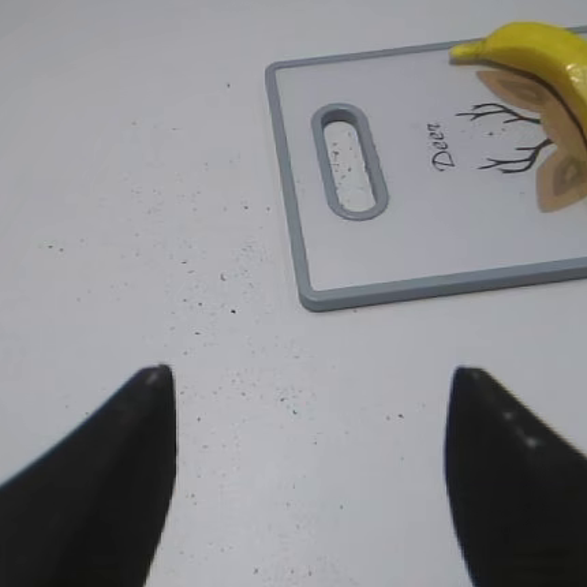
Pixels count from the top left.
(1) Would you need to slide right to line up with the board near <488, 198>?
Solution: Yes.
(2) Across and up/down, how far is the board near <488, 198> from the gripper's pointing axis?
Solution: It's 11.7 centimeters right and 5.4 centimeters down in the gripper's frame.
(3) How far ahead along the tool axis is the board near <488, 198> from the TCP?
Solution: 31.4 centimeters ahead.
